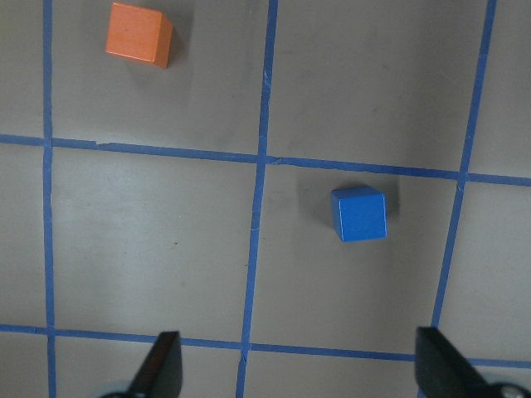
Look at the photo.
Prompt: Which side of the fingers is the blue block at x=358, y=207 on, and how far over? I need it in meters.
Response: 0.084 right

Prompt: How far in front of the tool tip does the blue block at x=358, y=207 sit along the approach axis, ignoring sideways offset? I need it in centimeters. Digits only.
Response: 24.9

